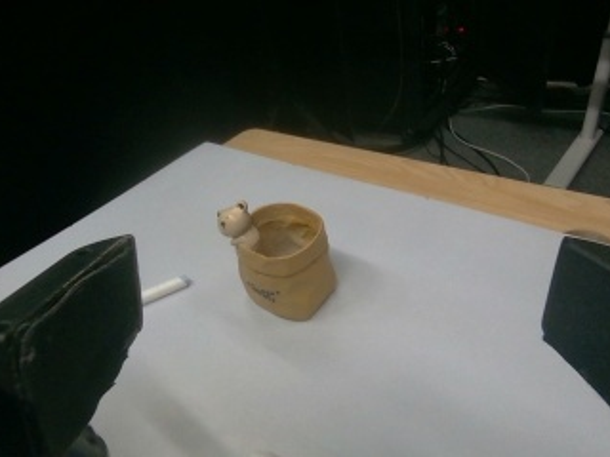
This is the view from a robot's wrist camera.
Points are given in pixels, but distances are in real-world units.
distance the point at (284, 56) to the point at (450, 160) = 76.1 cm
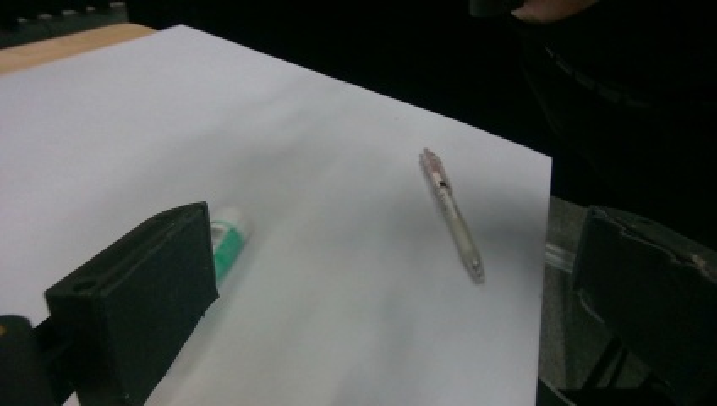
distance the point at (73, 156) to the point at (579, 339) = 113.4 cm
